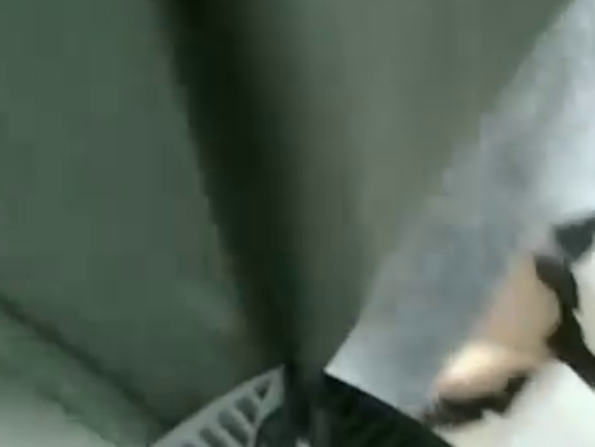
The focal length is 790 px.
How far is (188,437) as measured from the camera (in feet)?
0.35

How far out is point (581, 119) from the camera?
0.13m

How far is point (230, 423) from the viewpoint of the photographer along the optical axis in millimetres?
109

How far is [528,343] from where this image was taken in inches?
6.01

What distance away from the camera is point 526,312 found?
0.15 m
